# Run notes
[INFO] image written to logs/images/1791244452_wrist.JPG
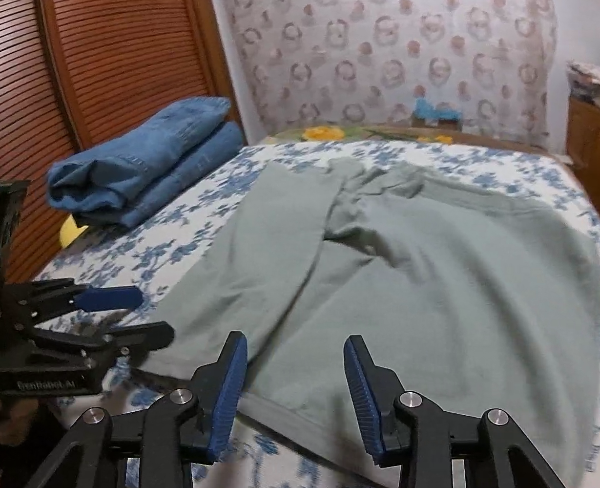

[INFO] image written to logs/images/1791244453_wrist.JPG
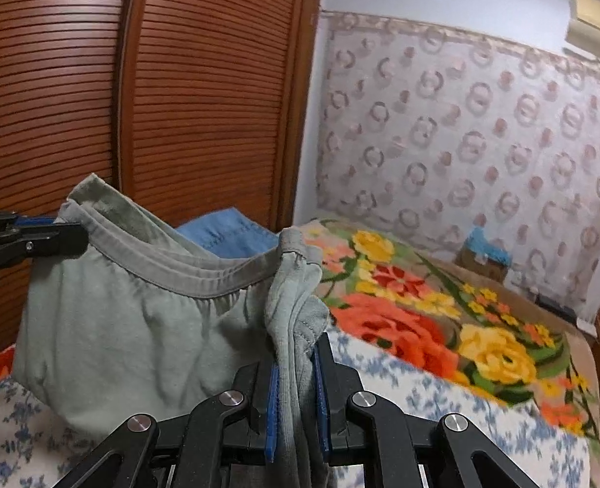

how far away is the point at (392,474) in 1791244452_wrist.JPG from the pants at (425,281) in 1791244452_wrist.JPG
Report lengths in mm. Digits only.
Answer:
123
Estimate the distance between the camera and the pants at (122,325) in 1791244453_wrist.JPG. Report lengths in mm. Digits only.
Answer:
142
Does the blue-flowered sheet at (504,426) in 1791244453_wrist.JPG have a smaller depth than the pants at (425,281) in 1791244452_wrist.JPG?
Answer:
No
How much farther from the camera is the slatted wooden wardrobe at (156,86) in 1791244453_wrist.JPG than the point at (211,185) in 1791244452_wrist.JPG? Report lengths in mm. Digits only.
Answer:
297
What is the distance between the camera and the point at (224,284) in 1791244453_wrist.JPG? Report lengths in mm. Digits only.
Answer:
157
